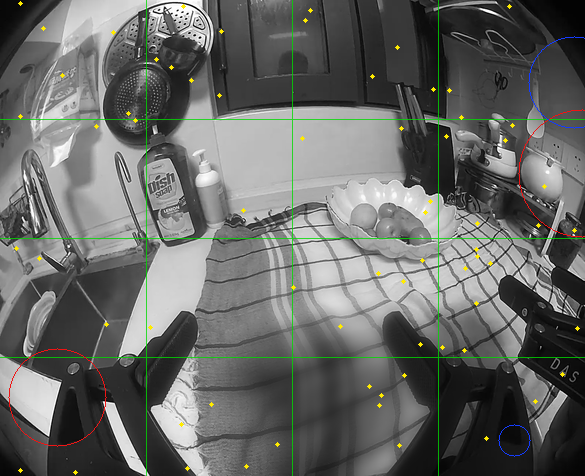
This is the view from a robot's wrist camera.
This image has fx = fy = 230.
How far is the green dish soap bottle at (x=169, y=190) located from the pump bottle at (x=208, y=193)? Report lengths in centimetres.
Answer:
I'd say 8.9 cm.
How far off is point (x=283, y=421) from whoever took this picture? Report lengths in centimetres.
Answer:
That's 18.0 cm.
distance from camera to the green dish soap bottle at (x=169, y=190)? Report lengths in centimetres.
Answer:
I'd estimate 40.1 cm.
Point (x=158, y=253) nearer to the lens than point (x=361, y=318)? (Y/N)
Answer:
N
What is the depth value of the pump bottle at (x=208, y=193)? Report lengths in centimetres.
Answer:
I'd say 46.2 cm.
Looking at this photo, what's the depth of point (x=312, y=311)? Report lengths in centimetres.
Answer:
That's 29.8 cm.
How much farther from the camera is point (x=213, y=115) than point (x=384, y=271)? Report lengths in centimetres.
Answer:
8.2 cm, approximately.
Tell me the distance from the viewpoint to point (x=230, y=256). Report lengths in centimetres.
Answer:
The depth is 41.7 cm.
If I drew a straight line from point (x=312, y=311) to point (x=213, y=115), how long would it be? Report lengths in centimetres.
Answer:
It comes to 46.5 cm.
